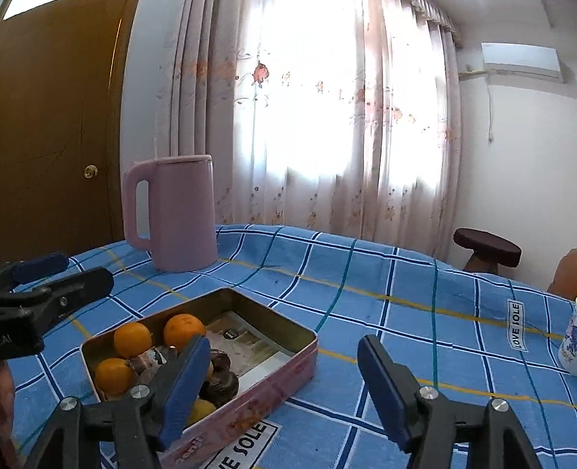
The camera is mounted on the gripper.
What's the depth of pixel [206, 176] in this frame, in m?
0.471 m
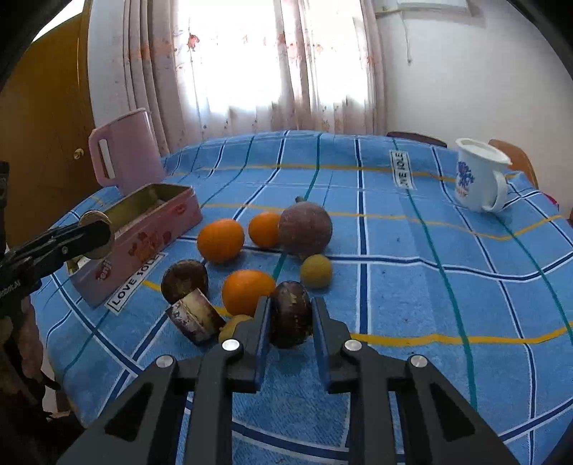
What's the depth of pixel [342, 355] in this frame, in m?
0.073 m
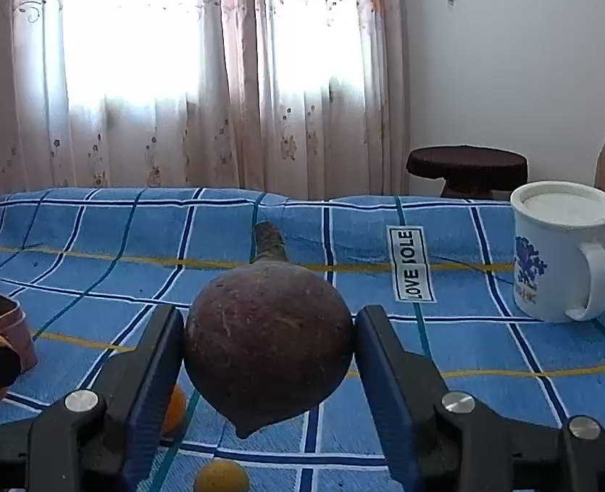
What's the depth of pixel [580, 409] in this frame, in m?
0.228 m
